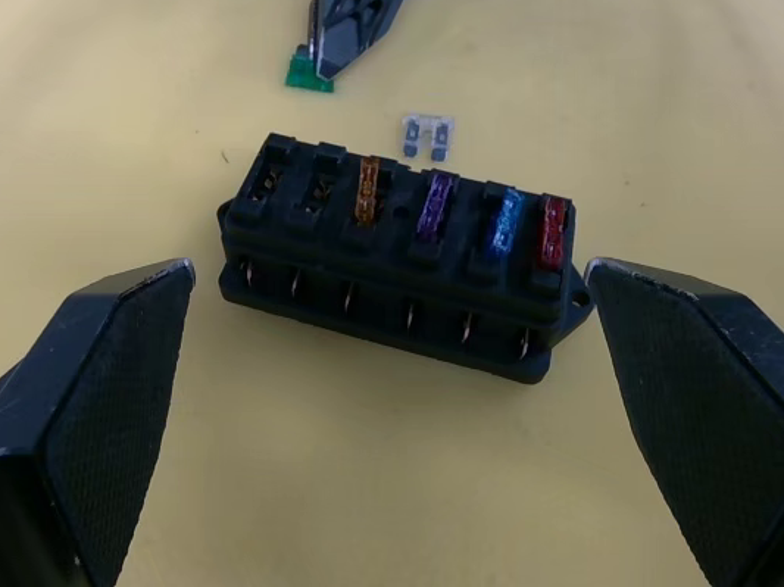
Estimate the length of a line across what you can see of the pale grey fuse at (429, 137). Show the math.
Actual span ≈ 1.6 cm
Opposite edges: (403, 135), (450, 140)
Span in pixels = sqrt((450 - 403)^2 + (140 - 135)^2) = 47 px
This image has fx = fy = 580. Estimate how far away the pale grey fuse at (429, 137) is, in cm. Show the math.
Distance from the camera = focal length * actual span / span in pixels = 580 * 1.6 / 47 = 19.7 cm
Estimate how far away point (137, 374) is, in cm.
7.6
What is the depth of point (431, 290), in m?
0.14
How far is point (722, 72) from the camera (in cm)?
21.9
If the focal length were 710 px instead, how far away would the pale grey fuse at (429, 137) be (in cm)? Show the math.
Distance from the camera = focal length * actual span / span in pixels = 710 * 1.6 / 47 = 24.2 cm
